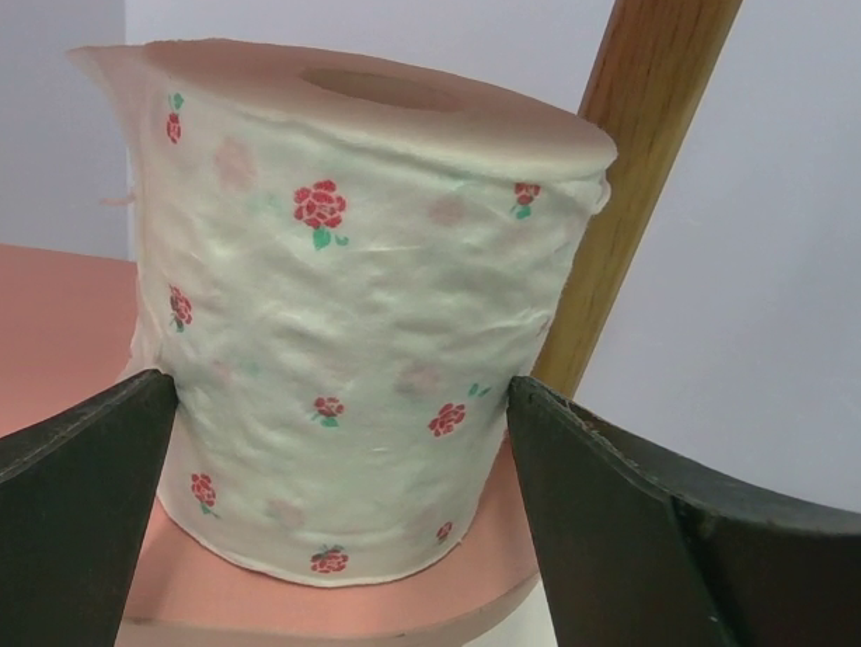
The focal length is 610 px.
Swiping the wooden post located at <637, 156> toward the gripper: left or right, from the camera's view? left
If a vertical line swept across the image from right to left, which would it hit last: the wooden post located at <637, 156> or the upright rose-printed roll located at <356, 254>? the upright rose-printed roll
